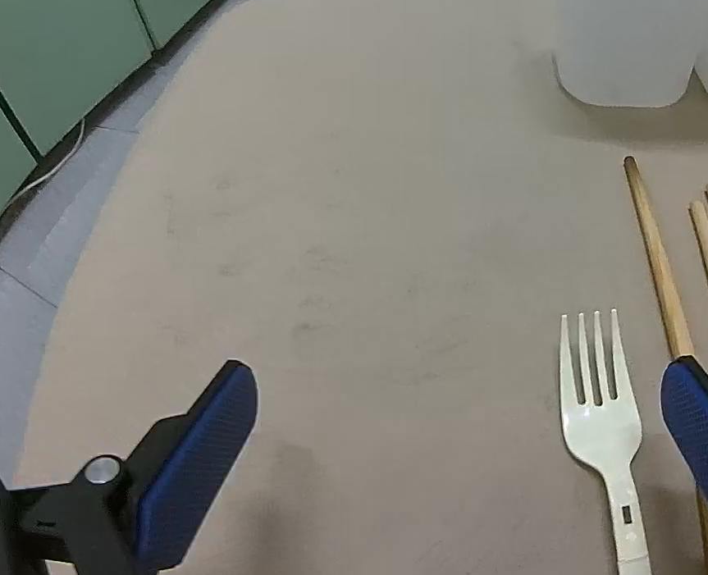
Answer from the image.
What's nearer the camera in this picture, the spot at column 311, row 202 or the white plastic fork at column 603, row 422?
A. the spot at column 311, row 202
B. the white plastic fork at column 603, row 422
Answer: B.
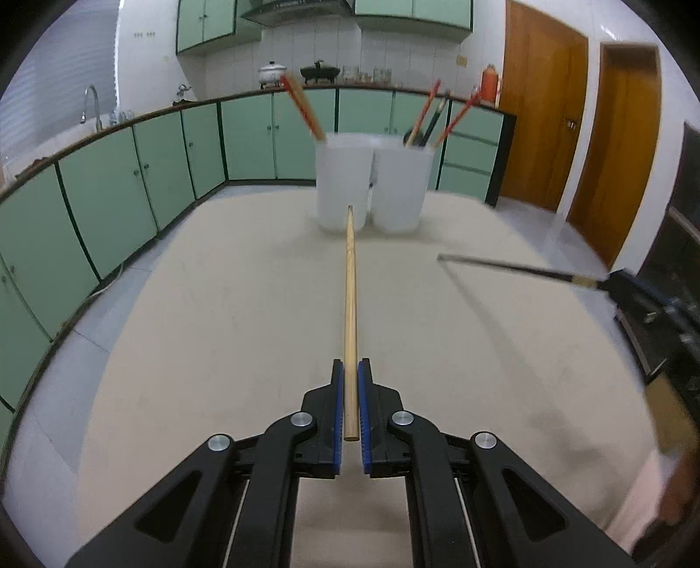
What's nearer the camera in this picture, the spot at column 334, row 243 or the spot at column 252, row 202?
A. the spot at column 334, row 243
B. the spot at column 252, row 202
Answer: A.
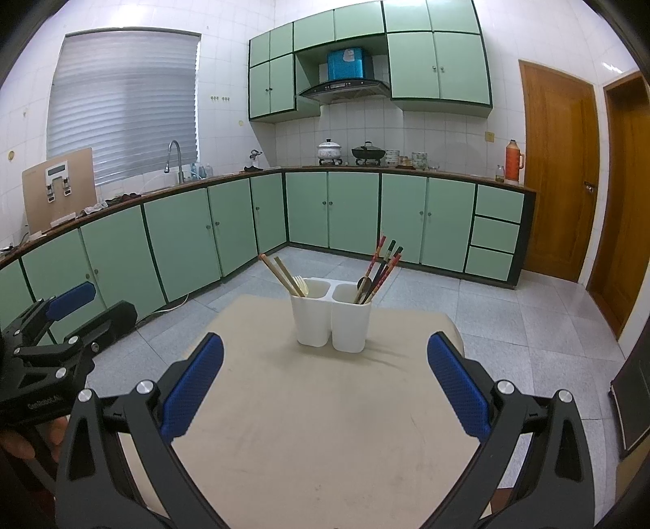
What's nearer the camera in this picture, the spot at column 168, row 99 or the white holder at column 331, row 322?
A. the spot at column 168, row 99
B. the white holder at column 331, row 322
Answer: B.
